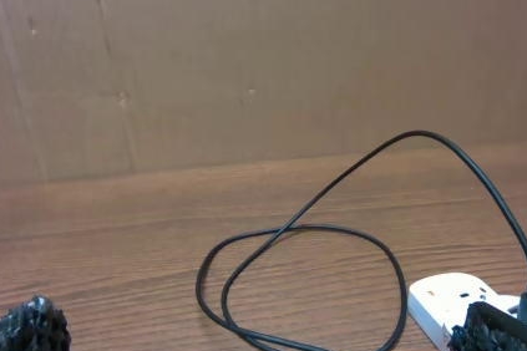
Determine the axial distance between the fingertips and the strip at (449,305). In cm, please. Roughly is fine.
17
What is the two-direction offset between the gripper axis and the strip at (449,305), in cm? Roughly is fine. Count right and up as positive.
[14, -15]
